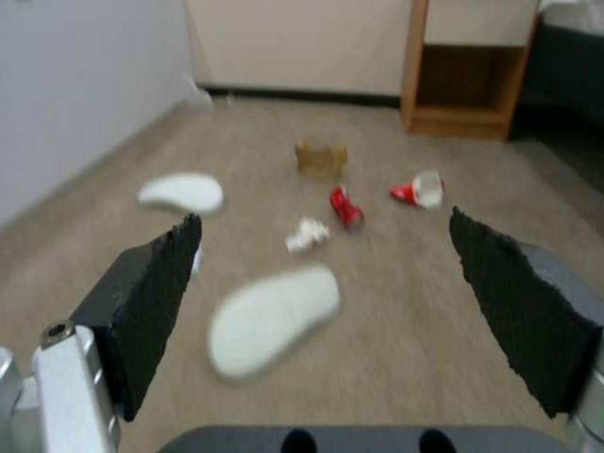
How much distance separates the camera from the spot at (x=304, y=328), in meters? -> Approximately 0.57 m
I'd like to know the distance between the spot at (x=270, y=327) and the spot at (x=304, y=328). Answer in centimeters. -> Approximately 7 cm
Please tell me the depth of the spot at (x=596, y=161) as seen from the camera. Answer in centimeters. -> Approximately 114 cm
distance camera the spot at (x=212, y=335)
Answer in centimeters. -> Approximately 52 cm
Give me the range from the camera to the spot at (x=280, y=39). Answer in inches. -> Approximately 62 in
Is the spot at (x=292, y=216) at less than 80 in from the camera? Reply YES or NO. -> YES
